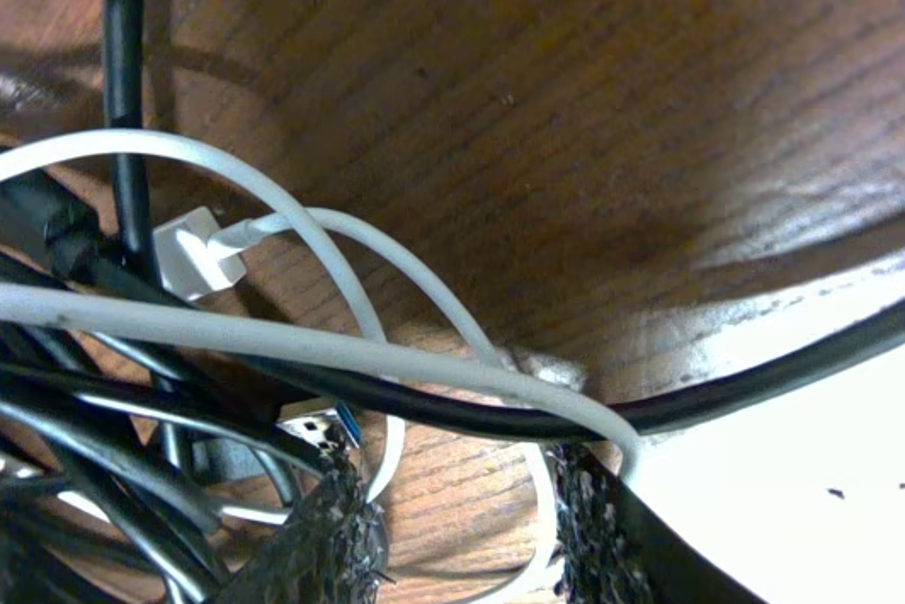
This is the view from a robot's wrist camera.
**Question:** How far is the white plug at pixel (201, 273) from my fingertips, in inches? Round it.
**Answer:** 2 inches.

